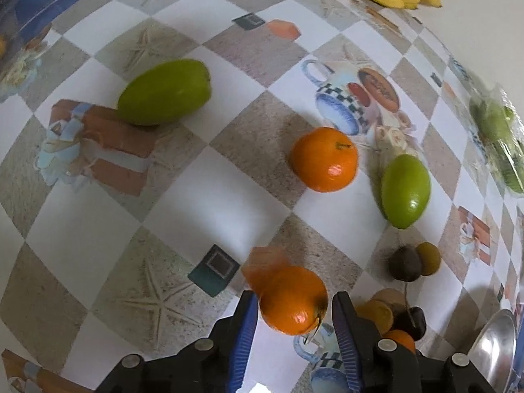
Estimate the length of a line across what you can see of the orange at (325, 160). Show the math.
True span ≈ 3.7 cm
Endpoints: (307, 134), (344, 186)
Span in pixels = √((344 - 307)² + (186 - 134)²) = 64 px
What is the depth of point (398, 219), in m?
0.166
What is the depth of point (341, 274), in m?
0.162
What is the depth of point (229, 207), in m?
0.139
